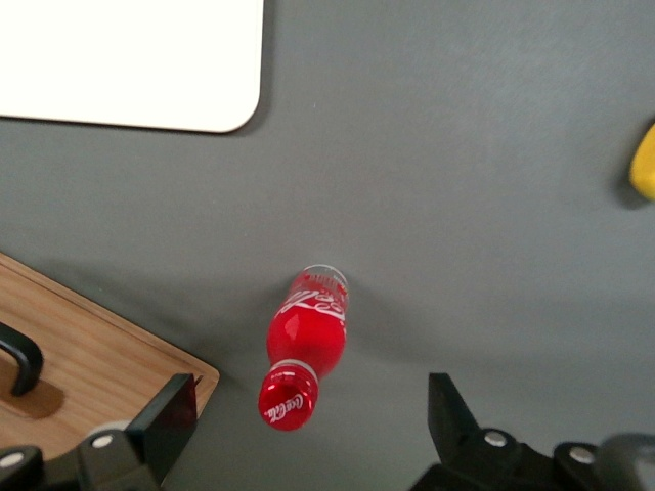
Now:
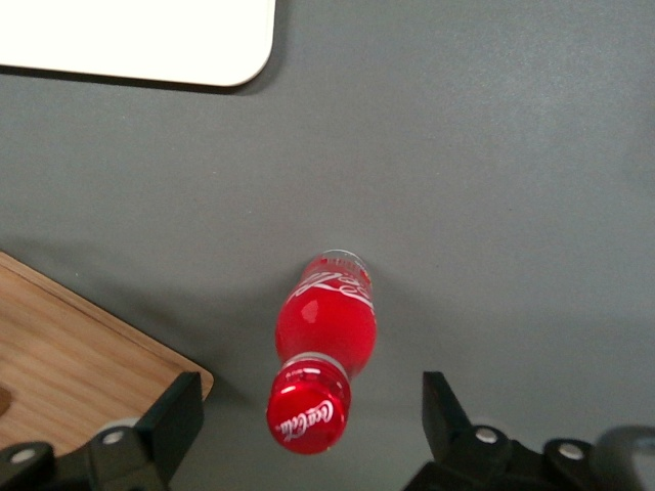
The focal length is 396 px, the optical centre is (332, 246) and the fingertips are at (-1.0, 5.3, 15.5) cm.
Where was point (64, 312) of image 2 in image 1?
[94, 323]
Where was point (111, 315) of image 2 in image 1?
[131, 323]
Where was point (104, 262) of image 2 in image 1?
[123, 278]
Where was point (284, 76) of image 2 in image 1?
[271, 120]
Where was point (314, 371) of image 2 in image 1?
[291, 374]
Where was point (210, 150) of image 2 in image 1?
[210, 184]
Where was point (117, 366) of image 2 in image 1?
[139, 366]
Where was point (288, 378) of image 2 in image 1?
[272, 379]
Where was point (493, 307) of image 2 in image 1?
[455, 308]
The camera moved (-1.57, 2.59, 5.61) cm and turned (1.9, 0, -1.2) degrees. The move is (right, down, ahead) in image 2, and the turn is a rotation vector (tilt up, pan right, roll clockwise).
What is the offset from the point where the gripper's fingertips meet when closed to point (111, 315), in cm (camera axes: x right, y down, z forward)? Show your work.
Match in image 1: (131, 323)
Lens distortion: small
Corrected for the turn = (131, 323) rotated by (-1.9, 0, 1.2) degrees = (128, 332)
Disparity in x = 128 - 111 = 17 px
Pixels from centre = 128 - 332 = -204 px
Depth = (focal length * move right - pixels from centre * move ahead) / disparity = (396 * (-1.57) - (-204) * 5.61) / 17 = (-621.72 - (-1144.44)) / 17 = 522.72 / 17 = 30.7 cm
Right of the camera ~ -17.3 cm
Down from the camera ~ 5.4 cm
From the fingertips = (right, down, depth) - fingertips = (-17.3, 5.4, 30.7) - (-1.0, 5.3, 15.5) = (-16.3, 0.1, 15.2) cm
Would closing now pinch that exact spot? no
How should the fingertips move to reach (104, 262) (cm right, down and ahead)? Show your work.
Match in image 1: (123, 278)
Lens distortion: small
Corrected for the turn = (123, 278) rotated by (-1.9, 0, 1.2) degrees = (122, 287)
Disparity in y = 287 - 262 = 25 px
Pixels from centre = 287 - 246 = 41 px
Depth = (focal length * move down - pixels from centre * move ahead) / disparity = (396 * 2.59 - 41 * 5.61) / 25 = (1025.64 - 230.01) / 25 = 795.63 / 25 = 31.8 cm
Right of the camera ~ -18.5 cm
Down from the camera ~ 1.3 cm
From the fingertips = (right, down, depth) - fingertips = (-18.5, 1.3, 31.8) - (-1.0, 5.3, 15.5) = (-17.5, -4.0, 16.3) cm
Would closing now pinch that exact spot? no
